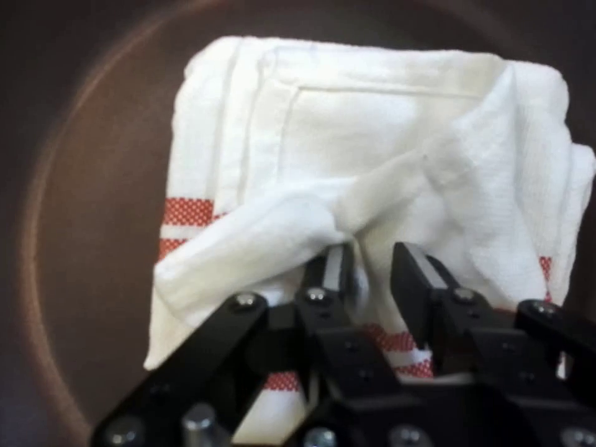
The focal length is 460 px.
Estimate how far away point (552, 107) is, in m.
0.160
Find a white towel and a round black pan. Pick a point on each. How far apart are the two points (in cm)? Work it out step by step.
White towel: pixel (371, 146), depth ≈ 15.7 cm
Round black pan: pixel (34, 81), depth ≈ 17.7 cm
Difference in the image plane ≈ 13.0 cm
Depth difference = 17.7 - 15.7 = 2.0 cm
Distance = √(difference in the image plane² + depth difference²) = √(13.0² + 2.0²) = 13.2 cm
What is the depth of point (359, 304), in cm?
16.0
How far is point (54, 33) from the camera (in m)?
0.173
